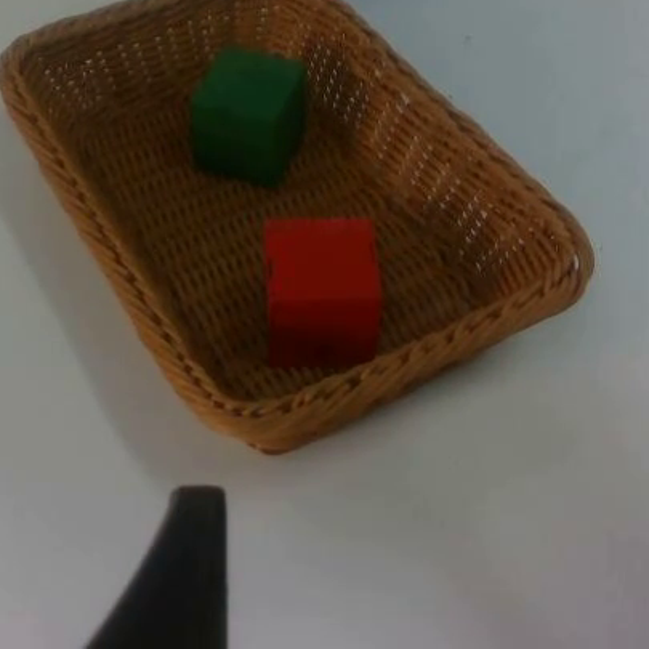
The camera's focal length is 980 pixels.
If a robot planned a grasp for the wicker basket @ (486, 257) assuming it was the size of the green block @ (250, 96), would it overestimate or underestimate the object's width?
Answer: underestimate
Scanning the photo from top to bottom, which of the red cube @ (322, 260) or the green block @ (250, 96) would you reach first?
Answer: the green block
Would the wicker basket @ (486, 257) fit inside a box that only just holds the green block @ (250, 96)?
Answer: no
